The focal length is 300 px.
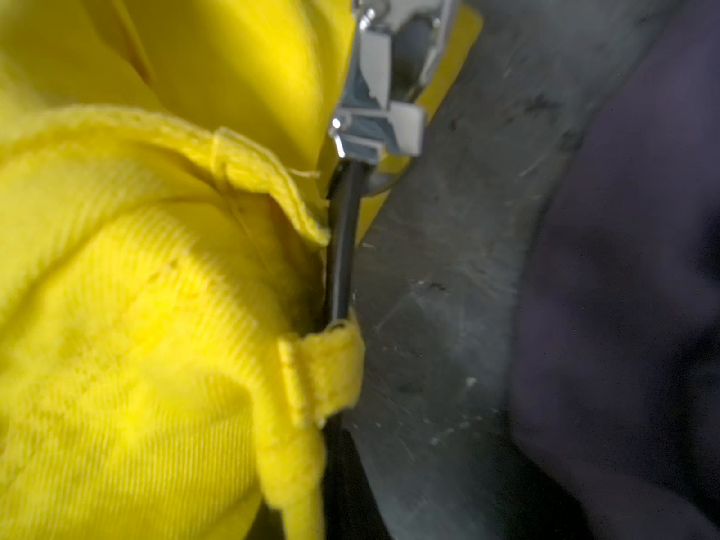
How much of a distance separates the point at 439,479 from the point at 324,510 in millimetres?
81

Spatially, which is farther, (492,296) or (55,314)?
(492,296)

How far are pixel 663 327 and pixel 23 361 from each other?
18.8 centimetres

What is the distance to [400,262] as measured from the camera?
131 mm

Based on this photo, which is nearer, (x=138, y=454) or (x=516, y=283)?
(x=138, y=454)

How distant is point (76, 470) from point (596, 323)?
0.167 meters

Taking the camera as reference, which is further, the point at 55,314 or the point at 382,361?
the point at 382,361

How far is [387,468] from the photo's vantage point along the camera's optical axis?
0.125 m

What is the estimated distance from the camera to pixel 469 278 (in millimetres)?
133

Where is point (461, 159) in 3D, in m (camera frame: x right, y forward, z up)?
(0.042, 0.136, 0.044)

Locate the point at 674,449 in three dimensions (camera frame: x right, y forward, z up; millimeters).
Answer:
(102, 115, -55)

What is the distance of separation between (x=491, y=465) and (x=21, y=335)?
0.505ft

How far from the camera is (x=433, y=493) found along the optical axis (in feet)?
0.413

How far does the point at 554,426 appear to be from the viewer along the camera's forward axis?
12.4 centimetres

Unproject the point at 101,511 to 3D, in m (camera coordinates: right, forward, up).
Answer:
(-0.061, 0.064, -0.054)

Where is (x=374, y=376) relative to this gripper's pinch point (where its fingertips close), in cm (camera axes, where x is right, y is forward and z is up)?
(1.7, 3.3, 1.0)

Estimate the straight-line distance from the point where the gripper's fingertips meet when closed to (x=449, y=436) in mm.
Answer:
59

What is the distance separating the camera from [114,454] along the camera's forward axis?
0.063m

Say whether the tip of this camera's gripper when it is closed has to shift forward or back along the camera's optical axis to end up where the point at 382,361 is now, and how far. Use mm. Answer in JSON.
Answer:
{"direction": "forward", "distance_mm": 34}

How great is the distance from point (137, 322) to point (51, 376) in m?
0.025

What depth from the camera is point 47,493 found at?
0.060 m

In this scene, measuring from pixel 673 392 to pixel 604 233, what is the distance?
0.055 meters

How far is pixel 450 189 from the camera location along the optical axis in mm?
135

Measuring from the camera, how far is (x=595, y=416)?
0.400ft

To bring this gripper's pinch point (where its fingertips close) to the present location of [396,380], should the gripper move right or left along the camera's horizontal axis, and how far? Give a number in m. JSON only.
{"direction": "right", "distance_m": 0.026}
